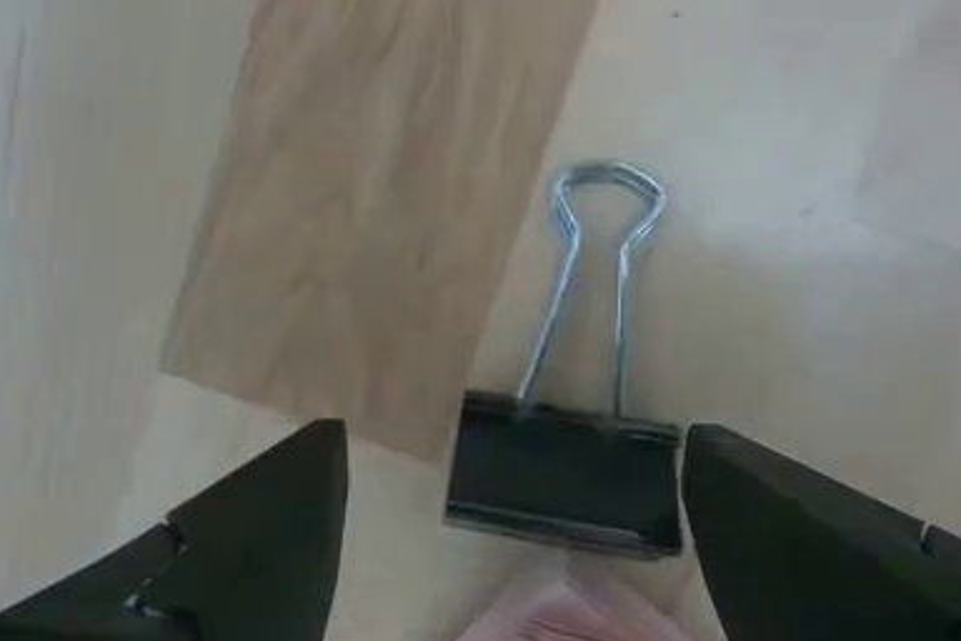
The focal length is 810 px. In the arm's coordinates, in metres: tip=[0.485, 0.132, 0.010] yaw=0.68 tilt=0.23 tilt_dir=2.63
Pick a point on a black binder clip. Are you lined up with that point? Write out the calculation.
Black binder clip: pixel (564, 474)
Going straight down, the gripper lands at: (518, 426)
Gap right in the picture ~ 0.007 m
Gap up in the picture ~ -0.007 m
Picture right, in the arm's axes = (cos(yaw), sin(yaw)) = (cos(0.68), sin(0.68)) = (0.778, 0.629)
Picture up, in the arm's axes = (-sin(yaw), cos(yaw)) = (-0.629, 0.778)
Move = gap right * picture right + gap up * picture up = 0.007 * (0.778, 0.629) + (-0.007) * (-0.629, 0.778) = (0.010, -0.001) m
Target = tip + move = (0.485, 0.132) + (0.010, -0.001) = (0.495, 0.131) m
Length of the move = sqrt(0.010**2 + (-0.001)**2) = 0.010 m
Lined up (within 0.02 m)? 0.010 < 0.02, so yes
